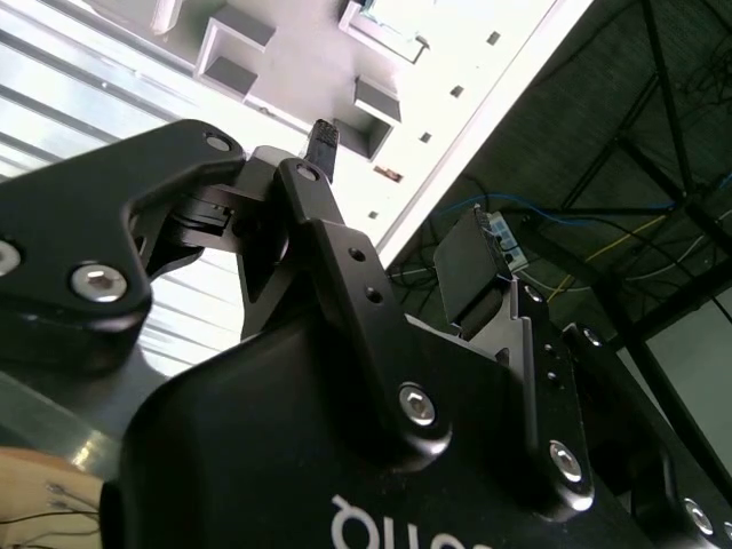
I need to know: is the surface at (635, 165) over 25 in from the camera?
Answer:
yes
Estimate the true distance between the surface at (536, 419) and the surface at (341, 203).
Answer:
About 31.7 cm.
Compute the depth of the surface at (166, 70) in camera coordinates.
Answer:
It's 31.3 cm away.
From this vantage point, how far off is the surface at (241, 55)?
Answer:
It's roughly 29.8 cm from the lens.
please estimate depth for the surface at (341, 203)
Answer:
Somewhere near 38.2 cm.
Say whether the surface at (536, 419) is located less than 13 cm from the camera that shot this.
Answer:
yes
